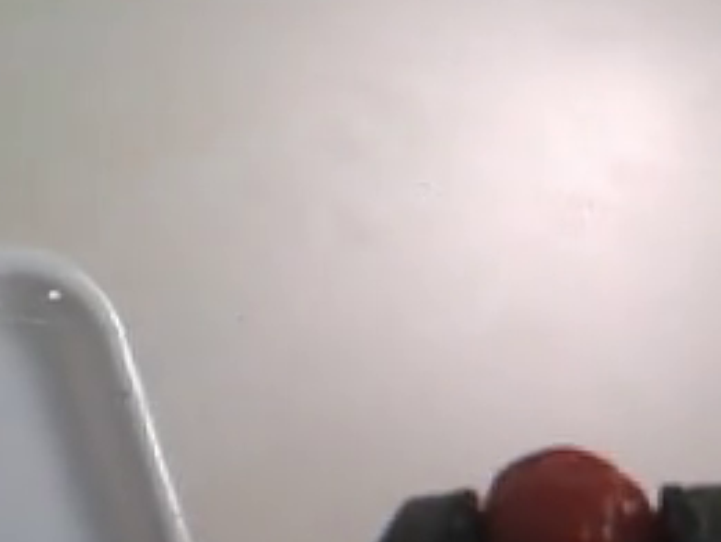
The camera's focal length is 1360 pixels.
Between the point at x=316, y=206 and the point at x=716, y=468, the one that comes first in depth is the point at x=316, y=206.
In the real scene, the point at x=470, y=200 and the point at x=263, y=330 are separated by 105 mm, point to point.
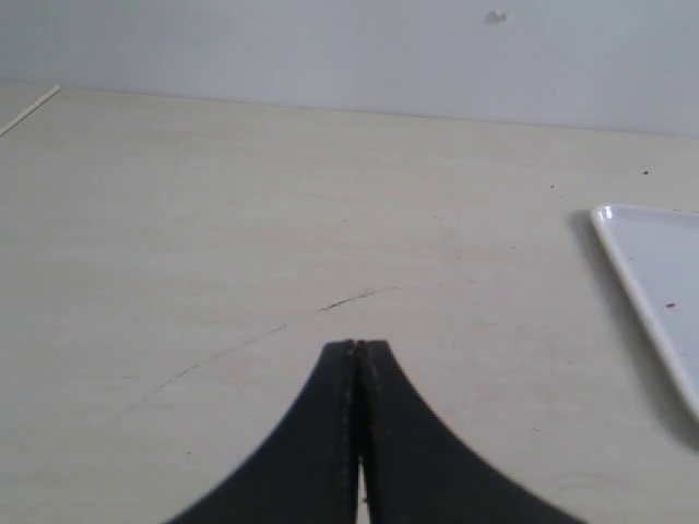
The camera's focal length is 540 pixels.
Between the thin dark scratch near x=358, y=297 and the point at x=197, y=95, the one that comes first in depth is the thin dark scratch near x=358, y=297.
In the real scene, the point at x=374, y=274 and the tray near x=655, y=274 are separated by 229 mm, point to point.
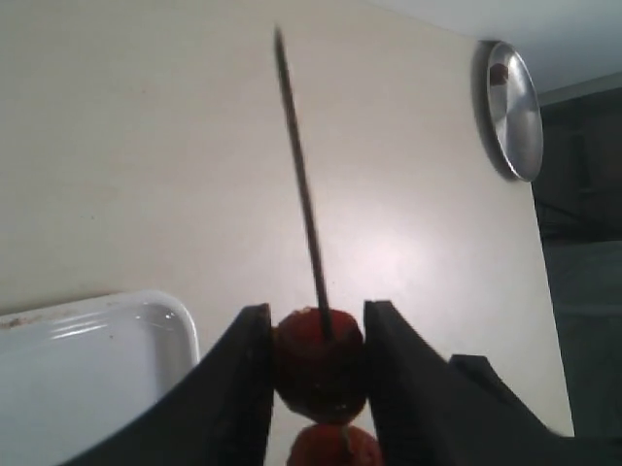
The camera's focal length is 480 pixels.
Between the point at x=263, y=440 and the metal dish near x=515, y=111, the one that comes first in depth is the point at x=263, y=440.
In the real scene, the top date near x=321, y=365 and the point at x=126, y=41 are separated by 239 mm, point to point.
